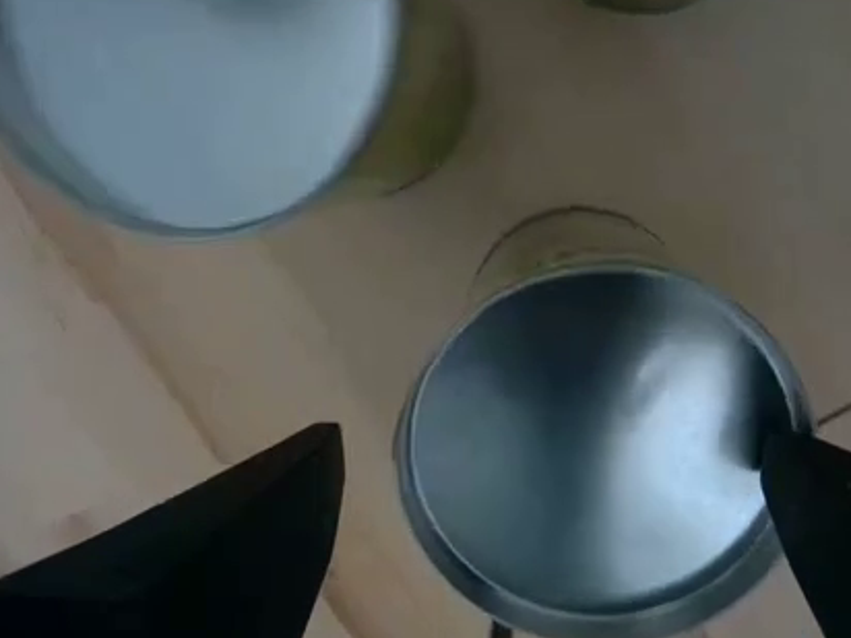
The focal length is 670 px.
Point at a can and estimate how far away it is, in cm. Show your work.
Position in the image: (602, 395)
Opposite edges: (508, 624), (701, 283)
Apparent size = sqrt((701 - 508)**2 + (624 - 283)**2) = 392 px
Physical size ~ 6.9 cm
Distance from the camera = focal length * physical size / apparent size = 670 * 6.9 / 392 = 11.8 cm
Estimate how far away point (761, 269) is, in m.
0.232
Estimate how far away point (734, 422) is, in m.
0.112
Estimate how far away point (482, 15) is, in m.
0.215
